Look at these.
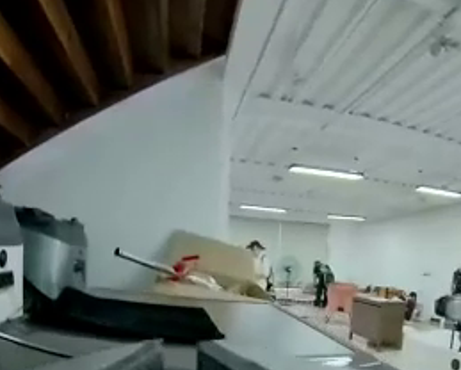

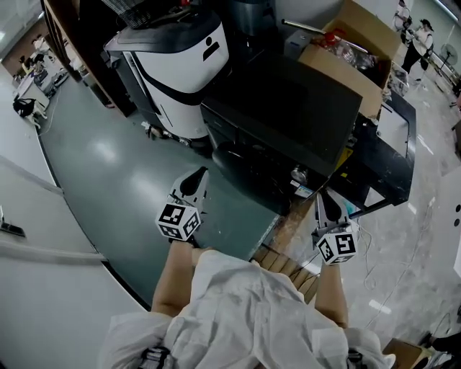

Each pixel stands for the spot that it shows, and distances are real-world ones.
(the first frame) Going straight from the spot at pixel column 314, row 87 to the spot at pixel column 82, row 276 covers 2.63 m.
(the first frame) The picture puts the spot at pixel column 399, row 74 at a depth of 2.33 m.
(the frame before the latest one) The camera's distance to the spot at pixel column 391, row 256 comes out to 5.73 m.
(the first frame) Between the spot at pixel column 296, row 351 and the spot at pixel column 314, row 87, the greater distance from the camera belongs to the spot at pixel column 314, row 87.
